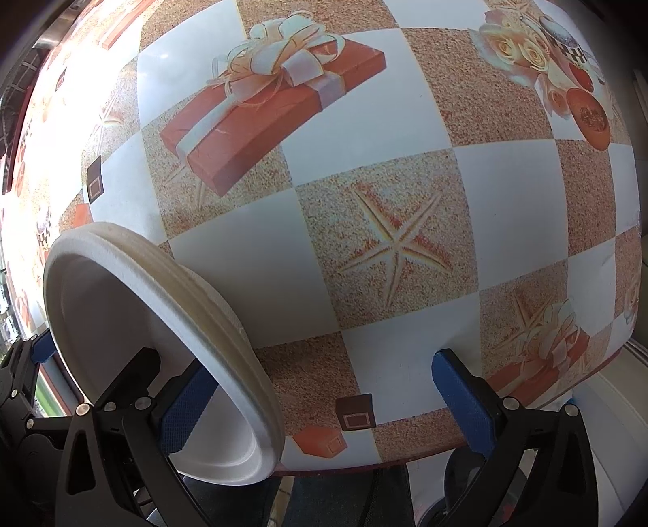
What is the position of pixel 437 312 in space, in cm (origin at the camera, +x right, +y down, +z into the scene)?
(5.9, 1.9, 12.3)

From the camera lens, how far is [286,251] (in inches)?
4.75

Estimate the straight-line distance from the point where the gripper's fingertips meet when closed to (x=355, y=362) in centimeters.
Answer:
2.1

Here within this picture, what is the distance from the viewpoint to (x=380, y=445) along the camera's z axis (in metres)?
0.155

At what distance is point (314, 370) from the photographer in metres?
0.139

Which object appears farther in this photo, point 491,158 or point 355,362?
point 355,362

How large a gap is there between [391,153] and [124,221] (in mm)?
164

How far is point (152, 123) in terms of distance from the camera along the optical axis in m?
0.103

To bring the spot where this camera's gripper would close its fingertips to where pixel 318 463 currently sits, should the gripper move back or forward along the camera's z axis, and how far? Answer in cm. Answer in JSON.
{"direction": "forward", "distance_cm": 3.7}

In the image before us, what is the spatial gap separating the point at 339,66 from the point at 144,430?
0.541ft

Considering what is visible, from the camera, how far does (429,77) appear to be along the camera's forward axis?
0.287 ft

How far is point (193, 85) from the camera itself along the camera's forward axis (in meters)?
0.096

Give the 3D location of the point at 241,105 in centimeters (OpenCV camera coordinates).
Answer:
(-4.3, -8.6, 10.0)

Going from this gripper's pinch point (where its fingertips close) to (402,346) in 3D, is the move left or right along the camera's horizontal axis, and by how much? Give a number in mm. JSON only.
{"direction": "right", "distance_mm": 41}

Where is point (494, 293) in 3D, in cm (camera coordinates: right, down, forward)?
(9.3, 1.0, 11.7)

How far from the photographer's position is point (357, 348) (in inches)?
5.23

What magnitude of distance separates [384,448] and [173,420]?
0.158 meters

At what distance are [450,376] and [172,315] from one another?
4.47 inches

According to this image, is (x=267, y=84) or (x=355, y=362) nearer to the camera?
(x=267, y=84)

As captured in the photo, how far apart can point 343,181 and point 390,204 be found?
0.024 metres

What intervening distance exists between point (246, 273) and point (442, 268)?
10.0 centimetres

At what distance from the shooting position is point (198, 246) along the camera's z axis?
0.406 ft

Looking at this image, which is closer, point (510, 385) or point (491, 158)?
point (491, 158)

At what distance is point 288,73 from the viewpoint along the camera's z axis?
9.4cm

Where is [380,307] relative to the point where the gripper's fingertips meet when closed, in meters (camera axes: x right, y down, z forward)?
(0.027, -0.021, -0.005)
